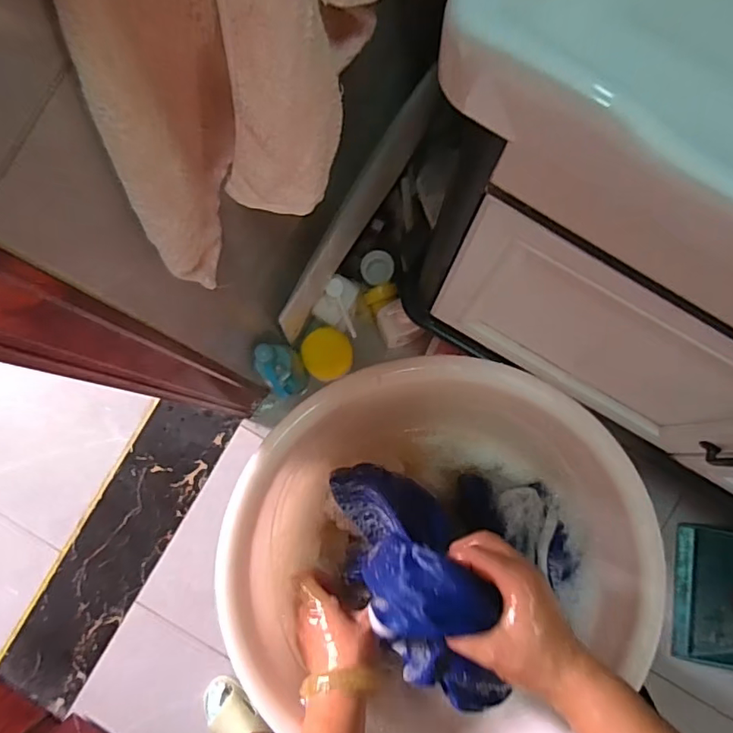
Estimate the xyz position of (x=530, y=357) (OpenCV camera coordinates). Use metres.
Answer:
(0.189, -0.002, 0.625)

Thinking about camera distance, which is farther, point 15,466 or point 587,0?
point 15,466

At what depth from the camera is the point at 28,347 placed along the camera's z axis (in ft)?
1.16

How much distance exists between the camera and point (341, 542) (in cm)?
52.3

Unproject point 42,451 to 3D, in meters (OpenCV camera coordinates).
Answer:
(-0.632, 0.175, 1.011)

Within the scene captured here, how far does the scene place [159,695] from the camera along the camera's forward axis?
37.15 inches

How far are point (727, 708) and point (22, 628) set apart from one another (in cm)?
132.4

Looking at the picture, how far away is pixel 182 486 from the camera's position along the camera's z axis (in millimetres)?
988

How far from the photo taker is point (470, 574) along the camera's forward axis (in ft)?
1.16

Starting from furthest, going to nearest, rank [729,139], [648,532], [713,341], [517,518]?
[517,518] → [648,532] → [713,341] → [729,139]

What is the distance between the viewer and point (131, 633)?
0.95 m

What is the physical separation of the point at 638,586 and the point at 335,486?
27.3 cm

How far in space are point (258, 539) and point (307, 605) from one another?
75mm

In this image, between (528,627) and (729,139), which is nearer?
(729,139)

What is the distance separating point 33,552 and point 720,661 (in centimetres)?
127.2

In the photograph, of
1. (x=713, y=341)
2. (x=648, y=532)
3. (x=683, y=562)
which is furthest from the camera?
(x=683, y=562)

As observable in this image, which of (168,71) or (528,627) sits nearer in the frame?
(168,71)

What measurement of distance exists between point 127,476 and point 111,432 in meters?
0.09

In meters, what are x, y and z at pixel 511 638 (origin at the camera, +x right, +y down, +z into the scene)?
(0.094, 0.179, 0.327)

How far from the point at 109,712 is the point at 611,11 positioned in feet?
3.96

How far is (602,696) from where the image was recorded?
1.013ft

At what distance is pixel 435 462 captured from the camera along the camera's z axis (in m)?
0.56

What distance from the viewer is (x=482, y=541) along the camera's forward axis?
384mm
